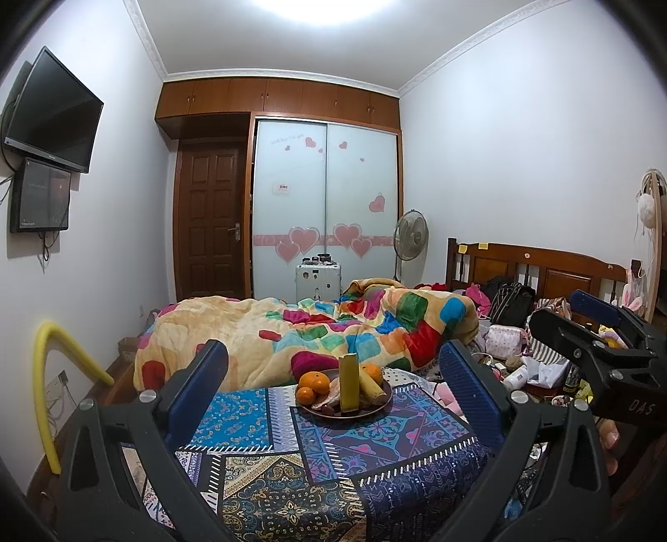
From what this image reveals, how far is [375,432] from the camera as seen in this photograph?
1.213ft

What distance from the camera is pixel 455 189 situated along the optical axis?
178.7cm

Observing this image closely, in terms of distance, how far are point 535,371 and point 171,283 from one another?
3253 mm

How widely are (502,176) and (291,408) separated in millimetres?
1711

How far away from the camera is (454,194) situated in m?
1.815

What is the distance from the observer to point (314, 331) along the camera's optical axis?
963 millimetres

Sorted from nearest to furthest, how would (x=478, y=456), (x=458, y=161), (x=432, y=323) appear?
(x=478, y=456)
(x=432, y=323)
(x=458, y=161)

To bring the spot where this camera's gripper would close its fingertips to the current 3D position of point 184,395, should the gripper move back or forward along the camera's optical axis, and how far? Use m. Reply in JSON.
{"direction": "back", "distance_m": 0.063}

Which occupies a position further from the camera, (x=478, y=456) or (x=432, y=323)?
(x=432, y=323)

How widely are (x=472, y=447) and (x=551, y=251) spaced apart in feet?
4.134

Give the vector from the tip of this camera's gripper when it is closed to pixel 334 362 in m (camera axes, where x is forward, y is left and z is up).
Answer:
(0.596, -0.002, -0.243)

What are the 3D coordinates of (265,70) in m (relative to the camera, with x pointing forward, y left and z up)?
(1.928, 0.691, 1.982)

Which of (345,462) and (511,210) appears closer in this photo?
(345,462)

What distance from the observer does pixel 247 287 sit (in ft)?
7.330

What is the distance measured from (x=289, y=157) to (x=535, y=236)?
2099mm

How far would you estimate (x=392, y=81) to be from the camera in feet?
7.007

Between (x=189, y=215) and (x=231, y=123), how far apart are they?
1126 mm

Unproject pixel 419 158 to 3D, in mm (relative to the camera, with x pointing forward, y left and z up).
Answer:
(2197, -814, 1058)

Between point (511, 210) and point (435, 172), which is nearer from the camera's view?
point (511, 210)

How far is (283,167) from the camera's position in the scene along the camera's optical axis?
2220 millimetres

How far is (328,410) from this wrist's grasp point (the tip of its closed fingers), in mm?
351

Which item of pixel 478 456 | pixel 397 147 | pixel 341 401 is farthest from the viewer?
pixel 397 147

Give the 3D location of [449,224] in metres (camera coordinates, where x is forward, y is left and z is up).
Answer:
(1.902, -0.924, 0.354)

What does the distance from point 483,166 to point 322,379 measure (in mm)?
1736

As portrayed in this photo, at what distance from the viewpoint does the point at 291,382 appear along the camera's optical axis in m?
0.673

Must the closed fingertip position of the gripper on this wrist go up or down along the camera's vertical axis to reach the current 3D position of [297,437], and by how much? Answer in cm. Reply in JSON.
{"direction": "down", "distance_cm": 24.9}

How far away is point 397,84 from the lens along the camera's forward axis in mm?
2192
